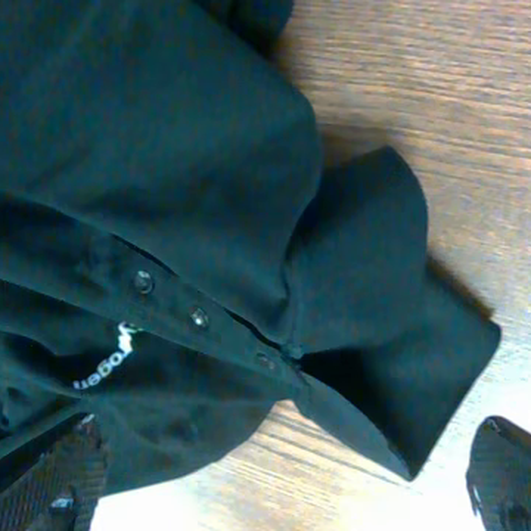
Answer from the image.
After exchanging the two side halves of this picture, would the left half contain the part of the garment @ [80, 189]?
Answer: no
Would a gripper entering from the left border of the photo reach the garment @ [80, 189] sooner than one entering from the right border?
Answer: yes
